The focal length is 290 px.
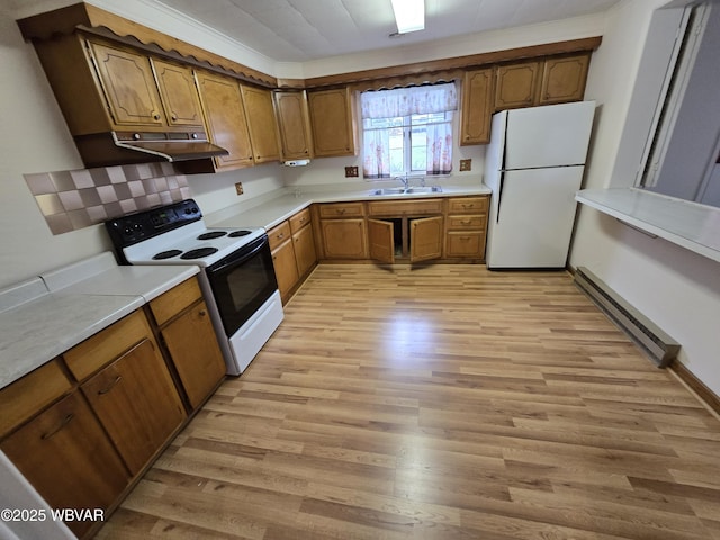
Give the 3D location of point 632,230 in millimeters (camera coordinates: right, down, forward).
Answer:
(2064, -302, 2178)

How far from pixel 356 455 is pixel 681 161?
3244mm

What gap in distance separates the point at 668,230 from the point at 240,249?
2.44 meters

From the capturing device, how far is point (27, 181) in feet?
4.76

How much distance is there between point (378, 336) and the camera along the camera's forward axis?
2328 millimetres

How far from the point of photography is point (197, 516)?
4.11 feet

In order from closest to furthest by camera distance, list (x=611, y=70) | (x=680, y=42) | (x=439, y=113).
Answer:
(x=680, y=42) < (x=611, y=70) < (x=439, y=113)

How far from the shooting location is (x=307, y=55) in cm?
316

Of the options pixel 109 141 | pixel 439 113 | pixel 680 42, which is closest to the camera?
pixel 109 141

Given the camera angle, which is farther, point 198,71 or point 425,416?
point 198,71

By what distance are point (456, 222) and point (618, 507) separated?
2634 millimetres

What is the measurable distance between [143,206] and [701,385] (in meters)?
3.62

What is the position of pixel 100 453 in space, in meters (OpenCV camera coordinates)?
(-1.07, 0.76, 1.19)

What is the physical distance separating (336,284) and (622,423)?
8.23 feet

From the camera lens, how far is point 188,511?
1275 mm

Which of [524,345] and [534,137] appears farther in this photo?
[534,137]

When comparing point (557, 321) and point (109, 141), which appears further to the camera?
point (557, 321)

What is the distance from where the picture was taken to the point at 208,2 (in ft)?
6.37

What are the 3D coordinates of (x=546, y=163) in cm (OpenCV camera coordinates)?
(176, -101, 272)

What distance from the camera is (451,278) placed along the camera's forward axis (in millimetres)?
3199

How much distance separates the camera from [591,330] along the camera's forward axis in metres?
2.21

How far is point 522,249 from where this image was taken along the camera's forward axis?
309 cm

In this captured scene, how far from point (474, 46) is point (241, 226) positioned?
2.98 meters
